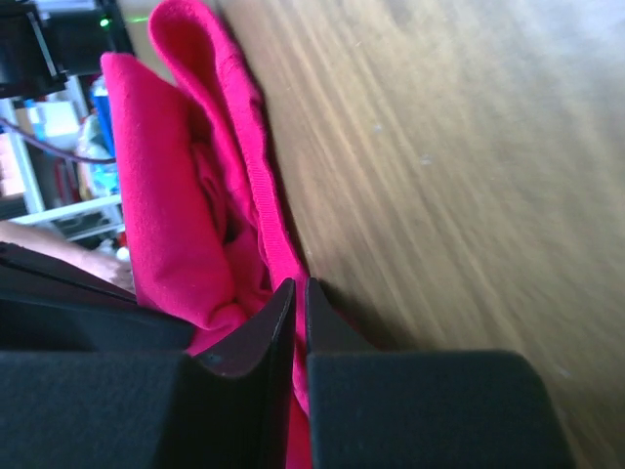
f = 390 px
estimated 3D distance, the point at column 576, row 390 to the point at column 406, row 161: 2.1 inches
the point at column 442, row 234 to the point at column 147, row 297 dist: 4.8 inches
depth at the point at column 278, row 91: 5.1 inches
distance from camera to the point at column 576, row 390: 2.5 inches
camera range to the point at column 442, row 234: 3.2 inches
